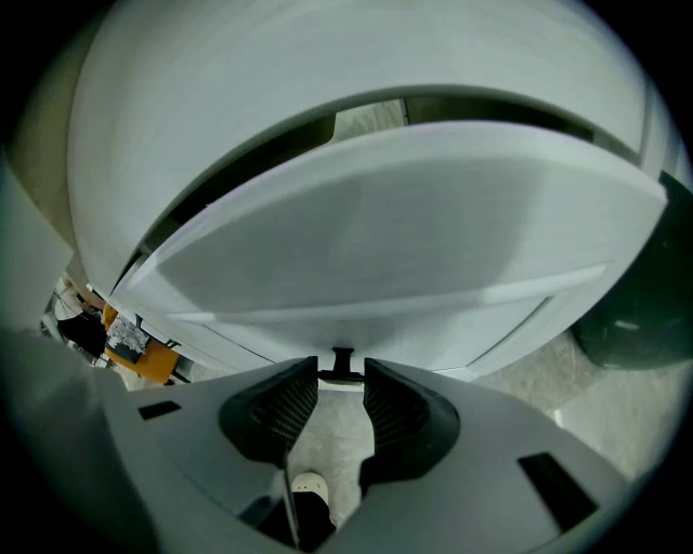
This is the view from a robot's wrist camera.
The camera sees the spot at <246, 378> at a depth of 7.2cm.
